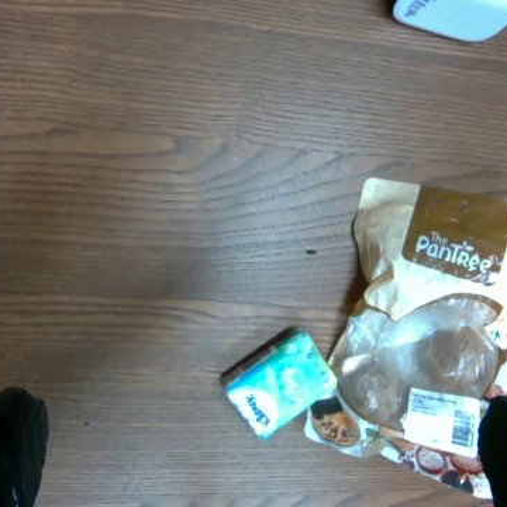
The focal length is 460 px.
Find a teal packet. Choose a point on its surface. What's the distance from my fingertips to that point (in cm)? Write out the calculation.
Where the fingertips would meet: at (254, 416), depth ~ 9.5 cm
Teal packet: at (282, 378), depth ~ 34.2 cm
Forward = object depth - fingertip depth = 34.2 - 9.5 = 24.7 cm
Right of the fingertips ~ 1.8 cm
Down from the fingertips ~ 5.8 cm
Distance = sqrt(forward**2 + right**2 + down**2) = sqrt(24.7**2 + 1.8**2 + 5.8**2) = 25.4 cm
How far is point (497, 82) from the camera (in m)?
0.391
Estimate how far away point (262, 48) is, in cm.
35.3
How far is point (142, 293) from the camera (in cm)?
34.8
